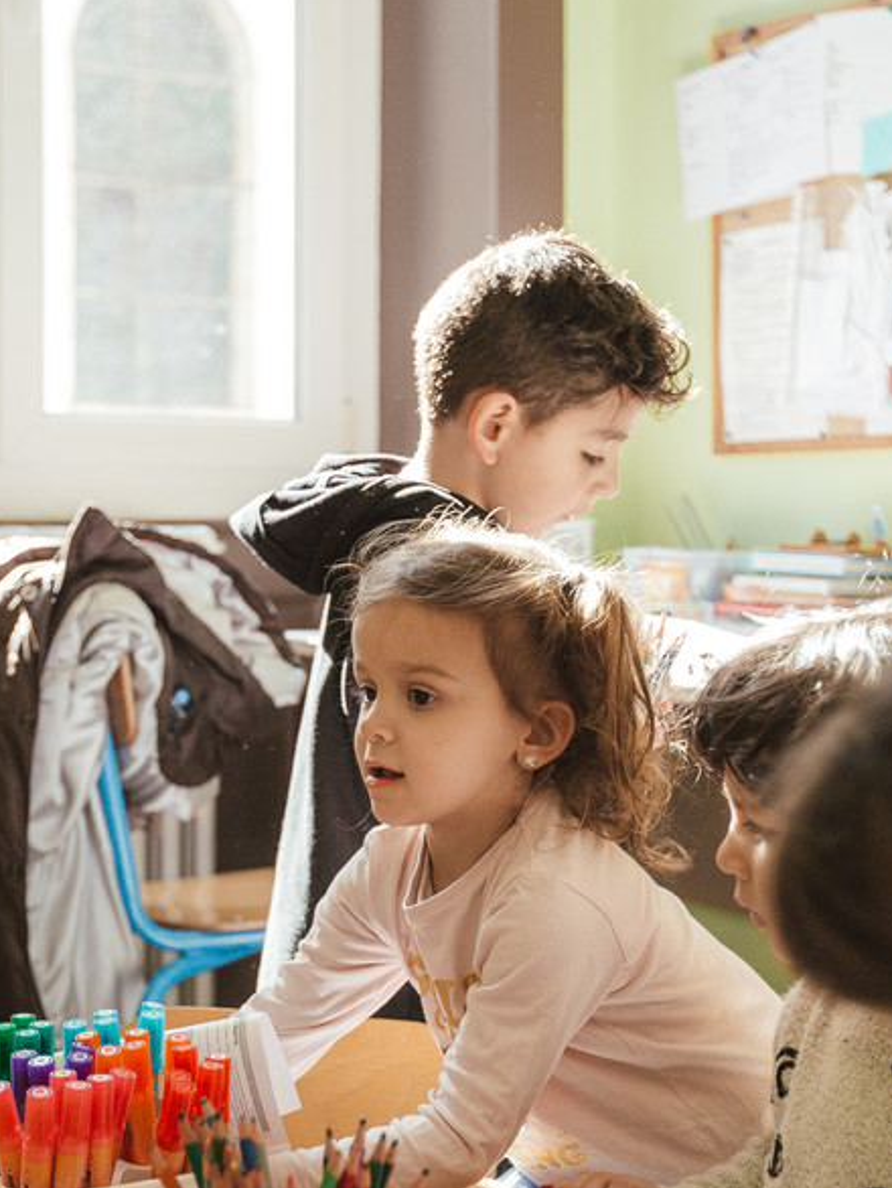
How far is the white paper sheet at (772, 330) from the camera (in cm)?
317.2
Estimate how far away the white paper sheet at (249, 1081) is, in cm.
125.3
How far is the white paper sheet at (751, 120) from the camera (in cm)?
315.0
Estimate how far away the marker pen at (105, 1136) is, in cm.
107.0
